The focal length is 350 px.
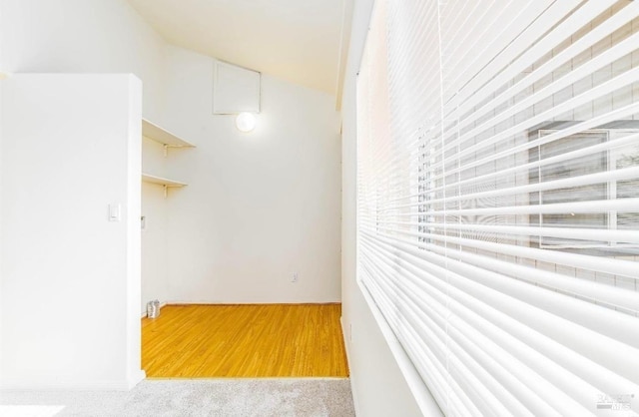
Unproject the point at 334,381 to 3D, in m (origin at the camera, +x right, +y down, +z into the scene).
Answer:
(0.11, 1.19, 2.43)

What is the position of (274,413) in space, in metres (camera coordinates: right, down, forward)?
(-0.26, 1.20, 2.06)

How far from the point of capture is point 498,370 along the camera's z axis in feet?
1.44

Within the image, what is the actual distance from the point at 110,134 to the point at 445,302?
2.51 metres

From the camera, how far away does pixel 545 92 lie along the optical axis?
1.16 ft

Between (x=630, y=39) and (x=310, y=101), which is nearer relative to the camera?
(x=630, y=39)

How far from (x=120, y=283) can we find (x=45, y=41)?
204cm

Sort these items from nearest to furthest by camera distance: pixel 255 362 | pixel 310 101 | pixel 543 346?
pixel 543 346 < pixel 255 362 < pixel 310 101

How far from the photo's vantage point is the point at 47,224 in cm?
238

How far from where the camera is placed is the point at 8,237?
2.37 m

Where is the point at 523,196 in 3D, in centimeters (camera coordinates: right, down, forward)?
(25, -2, 43)

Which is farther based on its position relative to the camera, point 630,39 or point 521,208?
point 521,208

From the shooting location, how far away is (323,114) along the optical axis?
15.3 feet

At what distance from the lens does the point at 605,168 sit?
316mm

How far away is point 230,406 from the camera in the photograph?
2.13m

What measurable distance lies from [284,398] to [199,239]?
2.94m

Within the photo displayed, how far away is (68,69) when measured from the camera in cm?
302

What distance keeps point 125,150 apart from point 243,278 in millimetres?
2659

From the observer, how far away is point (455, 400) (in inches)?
23.0

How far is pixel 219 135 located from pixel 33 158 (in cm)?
250

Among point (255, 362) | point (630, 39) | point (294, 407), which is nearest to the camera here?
point (630, 39)

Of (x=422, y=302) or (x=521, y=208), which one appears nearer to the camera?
(x=521, y=208)

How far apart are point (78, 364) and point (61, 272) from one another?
0.62 m
